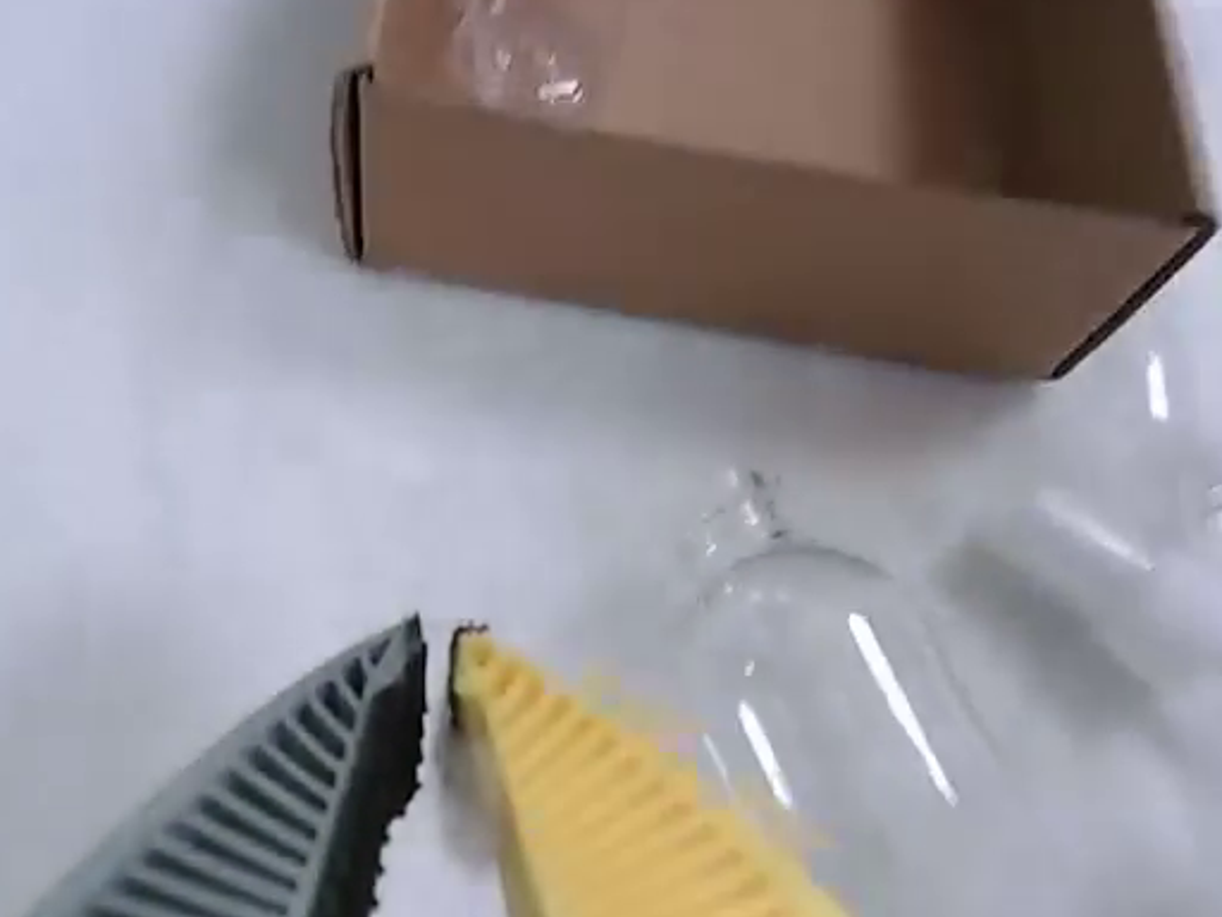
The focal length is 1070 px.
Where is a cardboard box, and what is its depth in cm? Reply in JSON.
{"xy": [884, 127], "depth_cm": 25.4}
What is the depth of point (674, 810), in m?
0.097
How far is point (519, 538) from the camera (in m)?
0.204
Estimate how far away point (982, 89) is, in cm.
26.2
